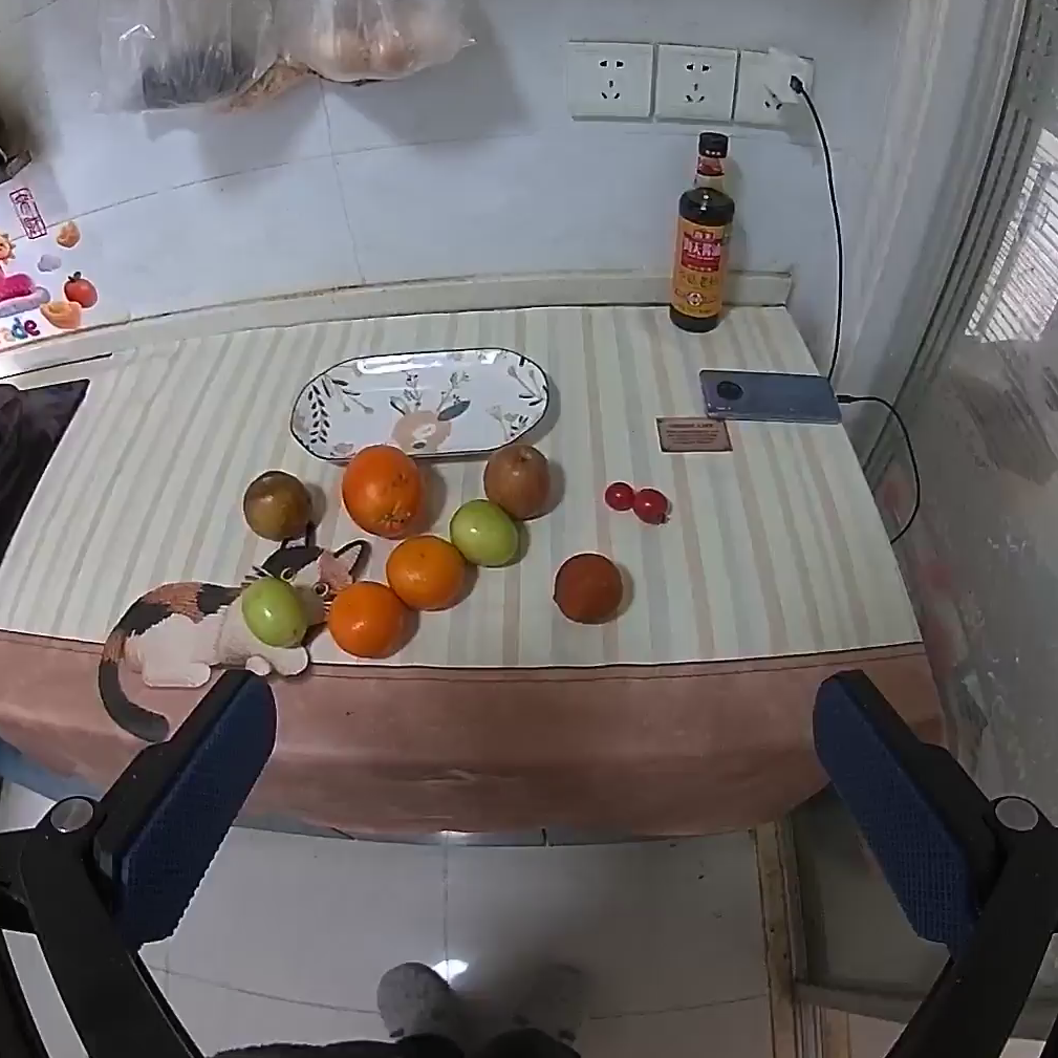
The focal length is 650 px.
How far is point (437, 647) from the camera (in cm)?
52.2
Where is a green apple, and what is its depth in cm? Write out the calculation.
Position in the image: (487, 536)
Edge pixels: (459, 508), (510, 560)
Size in the image = sqrt((510 - 459)^2 + (560 - 508)^2) = 73 px
Actual size ≈ 6.2 cm
Distance = focal length * actual size / size in the image = 650 * 6.2 / 73 = 55.2 cm
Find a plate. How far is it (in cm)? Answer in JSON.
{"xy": [434, 404], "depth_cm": 69.1}
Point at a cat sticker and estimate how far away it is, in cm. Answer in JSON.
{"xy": [178, 635], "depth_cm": 52.9}
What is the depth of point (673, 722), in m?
0.474
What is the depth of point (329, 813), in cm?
54.7
